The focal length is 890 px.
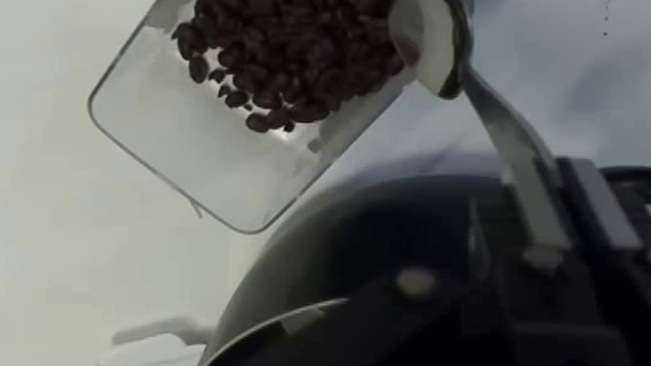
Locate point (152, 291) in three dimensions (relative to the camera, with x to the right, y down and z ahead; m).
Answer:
(-0.094, 0.059, 0.499)

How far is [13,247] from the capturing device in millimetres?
509

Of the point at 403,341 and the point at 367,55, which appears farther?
the point at 367,55

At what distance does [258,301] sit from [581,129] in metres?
0.156

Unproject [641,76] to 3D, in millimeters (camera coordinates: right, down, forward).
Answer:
(130, -44, 357)

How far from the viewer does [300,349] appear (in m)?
0.109

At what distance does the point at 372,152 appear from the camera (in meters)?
0.412

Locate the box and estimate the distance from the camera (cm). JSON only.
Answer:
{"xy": [189, 143], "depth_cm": 43.6}

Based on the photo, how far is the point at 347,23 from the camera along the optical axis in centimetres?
33.2

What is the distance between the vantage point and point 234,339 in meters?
0.367

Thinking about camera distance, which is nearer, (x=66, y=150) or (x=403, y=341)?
(x=403, y=341)

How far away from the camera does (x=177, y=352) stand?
511 mm

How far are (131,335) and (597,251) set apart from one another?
42.0 cm

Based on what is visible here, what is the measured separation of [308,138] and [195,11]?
0.259 ft

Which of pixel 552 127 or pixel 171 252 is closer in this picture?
pixel 552 127

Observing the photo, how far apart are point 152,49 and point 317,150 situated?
3.51 inches

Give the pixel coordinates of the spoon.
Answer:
[428,35]

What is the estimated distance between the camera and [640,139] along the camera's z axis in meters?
0.373

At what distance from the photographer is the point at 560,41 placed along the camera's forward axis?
0.359 meters
